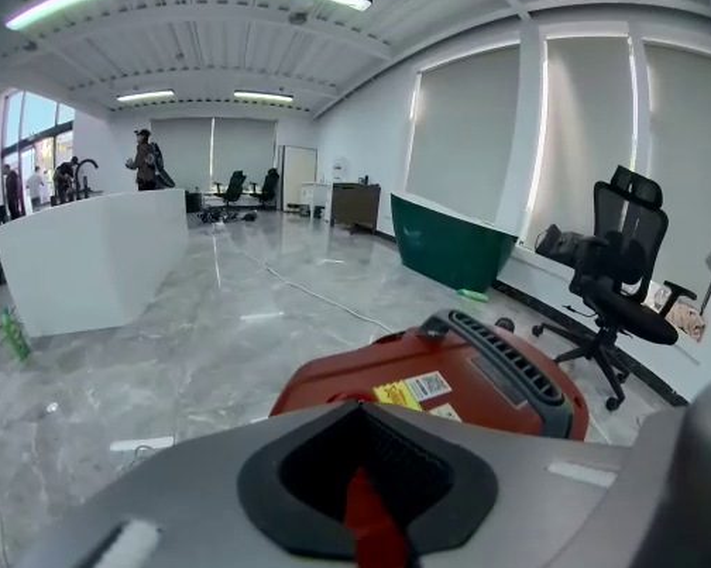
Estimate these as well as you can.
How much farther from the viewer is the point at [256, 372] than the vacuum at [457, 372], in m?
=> 0.48
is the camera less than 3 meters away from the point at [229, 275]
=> yes
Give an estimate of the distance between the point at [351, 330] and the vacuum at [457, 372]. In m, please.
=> 0.80
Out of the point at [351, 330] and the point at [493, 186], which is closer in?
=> point at [351, 330]
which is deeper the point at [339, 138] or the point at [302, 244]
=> point at [339, 138]
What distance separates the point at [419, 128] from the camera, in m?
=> 2.53
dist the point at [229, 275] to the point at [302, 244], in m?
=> 1.08
